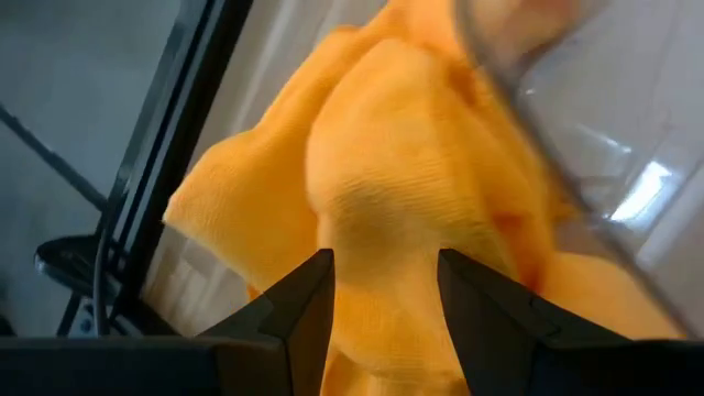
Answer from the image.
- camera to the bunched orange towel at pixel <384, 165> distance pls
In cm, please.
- 11.5 centimeters
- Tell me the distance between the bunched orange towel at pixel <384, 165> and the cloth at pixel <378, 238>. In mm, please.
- 25 millimeters
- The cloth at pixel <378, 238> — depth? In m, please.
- 0.123 meters
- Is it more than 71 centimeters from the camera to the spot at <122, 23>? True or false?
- true
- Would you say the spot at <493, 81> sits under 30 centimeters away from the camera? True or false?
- true
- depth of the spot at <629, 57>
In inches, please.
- 5.9 inches
